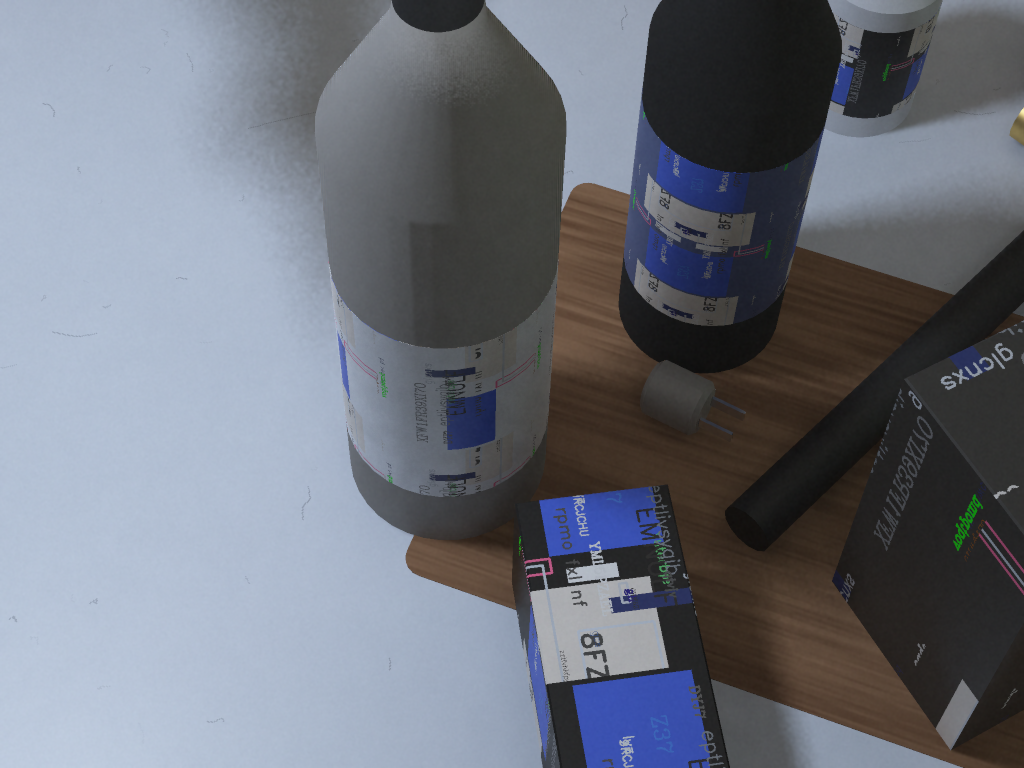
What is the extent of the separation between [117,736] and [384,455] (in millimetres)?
160

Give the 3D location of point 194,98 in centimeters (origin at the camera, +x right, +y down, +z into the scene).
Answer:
(-16.1, -14.5, 98.1)

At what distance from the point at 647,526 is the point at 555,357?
150 mm

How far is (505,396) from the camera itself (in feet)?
2.501

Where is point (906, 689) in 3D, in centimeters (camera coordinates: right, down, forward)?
(16.6, 12.9, 81.7)

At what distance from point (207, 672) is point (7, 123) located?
0.321 meters

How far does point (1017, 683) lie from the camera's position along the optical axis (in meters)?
0.768

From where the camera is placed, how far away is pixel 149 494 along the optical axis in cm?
86.1

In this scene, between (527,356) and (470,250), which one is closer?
(470,250)

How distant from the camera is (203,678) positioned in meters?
0.815

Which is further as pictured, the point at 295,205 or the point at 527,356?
the point at 295,205

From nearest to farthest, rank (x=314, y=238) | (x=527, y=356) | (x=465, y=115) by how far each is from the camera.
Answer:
(x=465, y=115), (x=527, y=356), (x=314, y=238)

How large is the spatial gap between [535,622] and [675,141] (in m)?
0.198

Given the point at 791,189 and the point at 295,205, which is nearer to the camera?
the point at 791,189

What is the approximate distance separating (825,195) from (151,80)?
0.345 m

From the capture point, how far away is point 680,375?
0.865 metres

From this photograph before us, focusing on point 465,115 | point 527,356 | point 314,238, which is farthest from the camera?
point 314,238

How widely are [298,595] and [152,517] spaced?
0.076m

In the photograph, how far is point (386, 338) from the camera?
0.723 m

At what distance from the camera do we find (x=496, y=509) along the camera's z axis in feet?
2.753

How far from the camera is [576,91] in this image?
0.988 m

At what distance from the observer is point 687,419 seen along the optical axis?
0.862 meters

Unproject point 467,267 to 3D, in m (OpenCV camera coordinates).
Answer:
(-0.016, -0.041, 0.677)
